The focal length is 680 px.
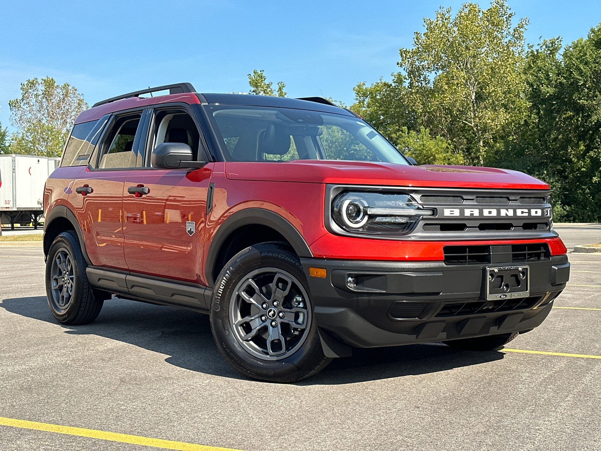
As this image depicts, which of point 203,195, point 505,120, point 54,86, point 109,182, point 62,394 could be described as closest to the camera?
point 62,394

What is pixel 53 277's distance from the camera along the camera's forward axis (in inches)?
283

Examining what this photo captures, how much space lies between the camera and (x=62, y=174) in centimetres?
725

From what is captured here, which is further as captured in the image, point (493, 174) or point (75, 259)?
point (75, 259)

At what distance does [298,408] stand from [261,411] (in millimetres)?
220

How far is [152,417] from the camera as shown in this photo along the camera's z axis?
3803 millimetres

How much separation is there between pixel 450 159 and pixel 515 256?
161ft

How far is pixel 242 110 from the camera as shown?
5.63 meters

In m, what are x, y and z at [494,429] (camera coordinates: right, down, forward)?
(1.02, 1.07, 3.58)

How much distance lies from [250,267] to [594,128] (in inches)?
1827

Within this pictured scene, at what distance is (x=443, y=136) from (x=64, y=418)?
56.4 meters

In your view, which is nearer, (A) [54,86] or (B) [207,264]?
(B) [207,264]

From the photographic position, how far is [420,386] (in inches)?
176

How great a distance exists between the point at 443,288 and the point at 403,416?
2.64ft

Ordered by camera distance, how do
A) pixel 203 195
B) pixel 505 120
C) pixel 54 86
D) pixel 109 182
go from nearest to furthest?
1. pixel 203 195
2. pixel 109 182
3. pixel 505 120
4. pixel 54 86

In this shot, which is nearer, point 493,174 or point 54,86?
point 493,174

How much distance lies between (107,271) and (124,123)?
1.43m

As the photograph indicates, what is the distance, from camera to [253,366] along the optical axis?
4562 mm

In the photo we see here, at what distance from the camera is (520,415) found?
382 centimetres

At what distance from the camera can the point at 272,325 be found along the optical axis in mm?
4605

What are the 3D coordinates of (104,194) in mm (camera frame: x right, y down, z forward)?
(-1807, -282, 6301)

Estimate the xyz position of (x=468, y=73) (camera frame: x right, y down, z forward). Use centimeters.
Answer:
(1337, -1206, 5422)

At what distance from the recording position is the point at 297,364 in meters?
4.39
